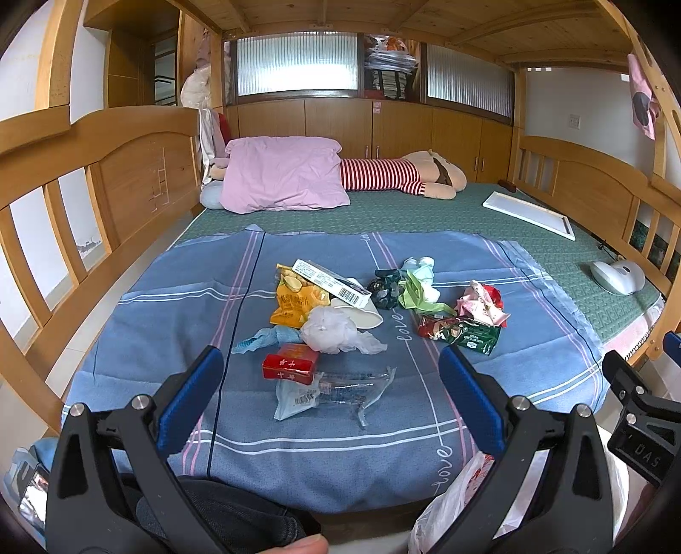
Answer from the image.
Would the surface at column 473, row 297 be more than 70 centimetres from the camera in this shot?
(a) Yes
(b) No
(b) No

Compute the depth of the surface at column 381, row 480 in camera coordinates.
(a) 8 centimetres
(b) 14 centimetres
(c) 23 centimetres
(c) 23 centimetres

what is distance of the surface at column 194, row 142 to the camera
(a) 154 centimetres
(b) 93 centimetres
(b) 93 centimetres

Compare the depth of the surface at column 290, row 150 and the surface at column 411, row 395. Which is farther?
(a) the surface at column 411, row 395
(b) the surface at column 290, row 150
(b) the surface at column 290, row 150

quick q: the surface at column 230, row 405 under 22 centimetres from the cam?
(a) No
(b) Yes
(a) No

